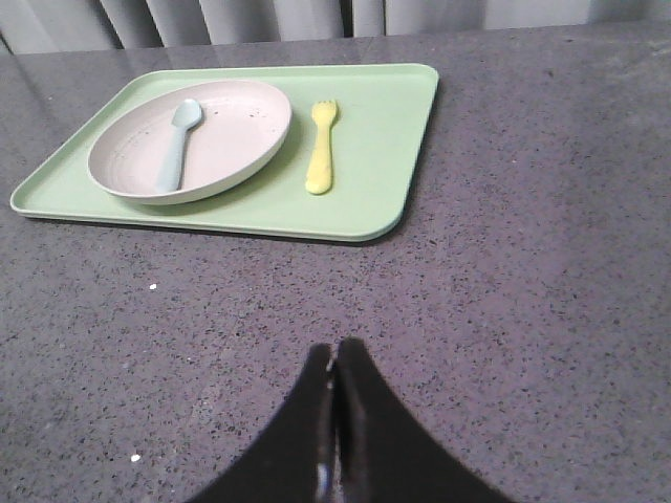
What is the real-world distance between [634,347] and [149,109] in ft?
1.607

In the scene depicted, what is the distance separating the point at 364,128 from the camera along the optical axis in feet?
1.608

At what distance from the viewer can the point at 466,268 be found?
0.350m

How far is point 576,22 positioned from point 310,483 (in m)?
0.650

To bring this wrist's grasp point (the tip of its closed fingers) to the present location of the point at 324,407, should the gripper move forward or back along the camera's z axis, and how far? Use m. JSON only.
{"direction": "back", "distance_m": 0.032}

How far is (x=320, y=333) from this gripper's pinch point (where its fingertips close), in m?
0.217

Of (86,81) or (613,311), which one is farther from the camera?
(86,81)

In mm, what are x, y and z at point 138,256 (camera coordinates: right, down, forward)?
(-155, 13, 416)

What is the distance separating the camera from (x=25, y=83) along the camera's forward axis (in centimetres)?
71.1

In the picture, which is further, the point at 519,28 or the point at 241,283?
the point at 519,28

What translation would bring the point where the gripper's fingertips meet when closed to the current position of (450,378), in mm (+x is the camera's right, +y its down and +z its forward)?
(64, 47, 177)

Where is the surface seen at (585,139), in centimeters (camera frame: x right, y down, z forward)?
(20.8, -8.2, 42.8)

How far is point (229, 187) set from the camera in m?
0.437

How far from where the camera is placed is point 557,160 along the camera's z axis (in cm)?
41.5

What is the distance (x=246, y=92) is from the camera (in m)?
0.555

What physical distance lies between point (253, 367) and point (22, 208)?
1.004 ft

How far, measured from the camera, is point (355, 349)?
4.29 inches

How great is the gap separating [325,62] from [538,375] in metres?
0.449

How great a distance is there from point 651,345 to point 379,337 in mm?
152

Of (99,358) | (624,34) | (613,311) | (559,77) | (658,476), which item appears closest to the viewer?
(658,476)

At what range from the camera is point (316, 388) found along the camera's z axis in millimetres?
91

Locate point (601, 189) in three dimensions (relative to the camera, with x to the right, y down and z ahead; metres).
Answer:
(0.198, -0.037, 0.383)

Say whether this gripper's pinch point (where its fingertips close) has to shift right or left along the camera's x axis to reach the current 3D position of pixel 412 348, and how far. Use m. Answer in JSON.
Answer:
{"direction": "right", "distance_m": 0.046}

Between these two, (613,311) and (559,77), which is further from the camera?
(559,77)

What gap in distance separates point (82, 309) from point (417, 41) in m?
0.463

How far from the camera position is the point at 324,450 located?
0.073 metres

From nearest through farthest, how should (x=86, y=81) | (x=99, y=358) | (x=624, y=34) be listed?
(x=99, y=358), (x=624, y=34), (x=86, y=81)
